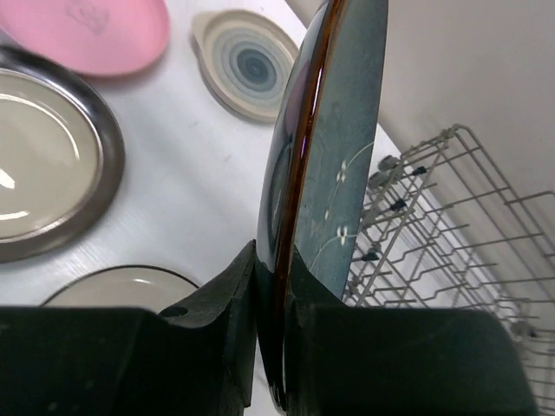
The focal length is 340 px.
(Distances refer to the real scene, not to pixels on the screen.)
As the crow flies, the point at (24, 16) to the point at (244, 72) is 272 mm.
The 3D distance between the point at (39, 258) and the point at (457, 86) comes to 615 mm.
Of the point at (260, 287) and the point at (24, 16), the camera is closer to the point at (260, 287).
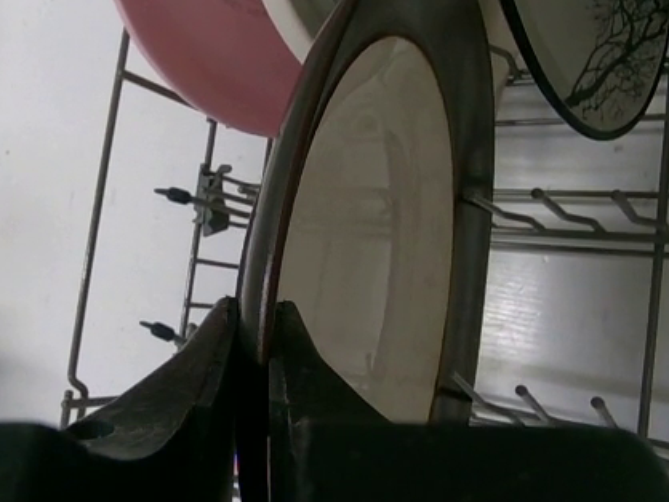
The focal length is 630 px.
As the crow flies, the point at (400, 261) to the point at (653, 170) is 189 mm.
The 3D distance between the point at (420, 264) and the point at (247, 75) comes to 161 mm.
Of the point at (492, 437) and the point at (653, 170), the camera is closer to the point at (492, 437).
